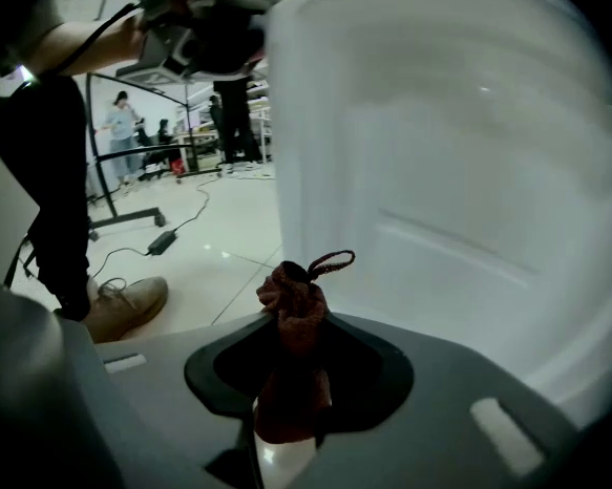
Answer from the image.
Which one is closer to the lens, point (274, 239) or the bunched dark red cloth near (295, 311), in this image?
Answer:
the bunched dark red cloth near (295, 311)
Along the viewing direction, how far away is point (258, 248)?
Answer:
about 46 cm
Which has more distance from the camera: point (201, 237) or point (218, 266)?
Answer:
point (201, 237)
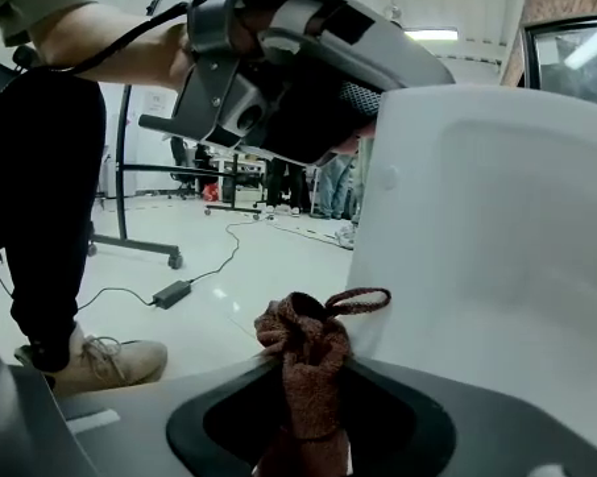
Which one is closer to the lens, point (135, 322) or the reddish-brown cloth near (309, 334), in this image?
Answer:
the reddish-brown cloth near (309, 334)
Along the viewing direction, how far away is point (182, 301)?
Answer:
about 53 cm
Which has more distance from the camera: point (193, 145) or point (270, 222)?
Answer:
point (193, 145)
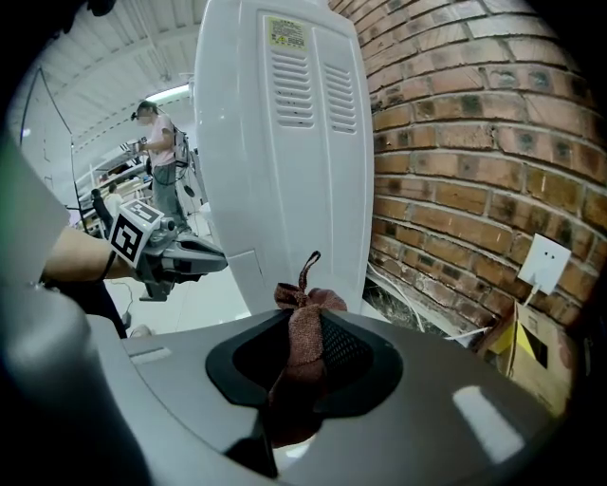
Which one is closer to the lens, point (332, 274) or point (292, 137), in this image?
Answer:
point (292, 137)
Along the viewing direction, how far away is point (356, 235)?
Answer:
about 27 cm
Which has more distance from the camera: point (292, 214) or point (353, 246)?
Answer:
point (353, 246)
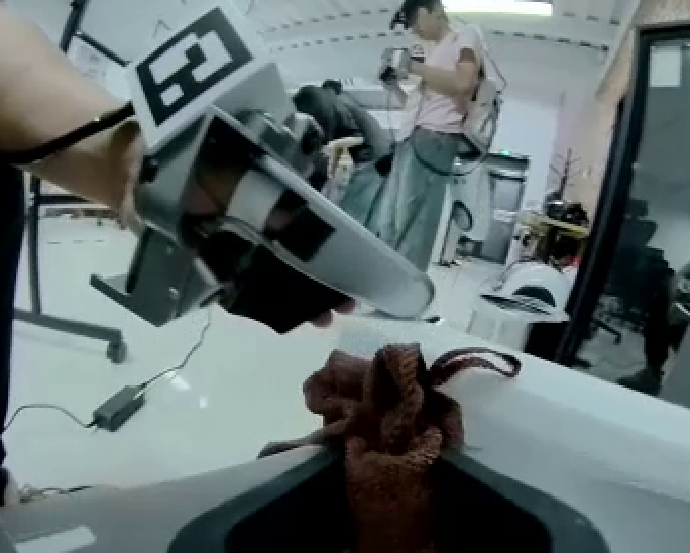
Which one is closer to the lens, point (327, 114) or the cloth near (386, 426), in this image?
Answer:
the cloth near (386, 426)
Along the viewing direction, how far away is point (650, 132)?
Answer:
about 42 cm
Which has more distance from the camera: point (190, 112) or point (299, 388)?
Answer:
point (299, 388)
